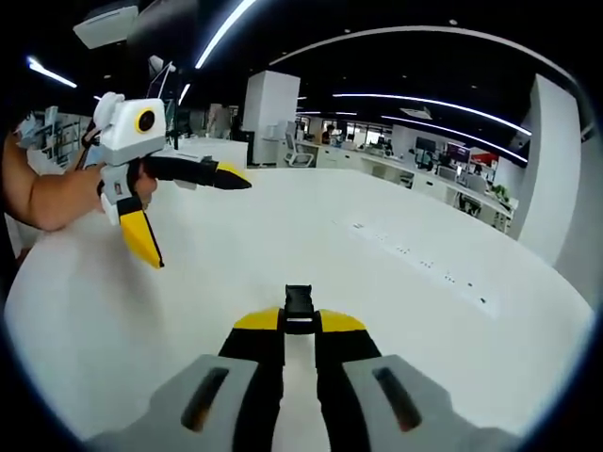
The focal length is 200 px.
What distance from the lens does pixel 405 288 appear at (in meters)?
0.19

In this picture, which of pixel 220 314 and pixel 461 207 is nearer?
pixel 220 314

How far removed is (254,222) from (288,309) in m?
0.19

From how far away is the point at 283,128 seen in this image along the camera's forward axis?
3.74m

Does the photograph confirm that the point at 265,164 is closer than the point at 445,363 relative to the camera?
No

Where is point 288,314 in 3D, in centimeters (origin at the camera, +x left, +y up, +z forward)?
(0.8, -5.7, 11.9)

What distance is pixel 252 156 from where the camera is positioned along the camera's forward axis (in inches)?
177.21

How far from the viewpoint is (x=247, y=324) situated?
8.9 centimetres

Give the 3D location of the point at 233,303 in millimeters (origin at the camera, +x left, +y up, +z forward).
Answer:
(56, -65, 152)

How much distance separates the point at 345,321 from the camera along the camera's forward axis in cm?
9.3

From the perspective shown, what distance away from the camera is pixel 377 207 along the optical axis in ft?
1.42

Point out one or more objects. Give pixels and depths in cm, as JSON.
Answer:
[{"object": "white table", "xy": [396, 320], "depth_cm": 14.9}]

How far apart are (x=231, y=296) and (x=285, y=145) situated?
12.455 ft

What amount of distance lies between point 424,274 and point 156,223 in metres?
0.39

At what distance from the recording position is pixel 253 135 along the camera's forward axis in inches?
171.10

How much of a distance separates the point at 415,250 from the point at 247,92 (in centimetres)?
561.7

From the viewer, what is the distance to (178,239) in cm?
22.3

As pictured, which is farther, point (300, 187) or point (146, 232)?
point (300, 187)
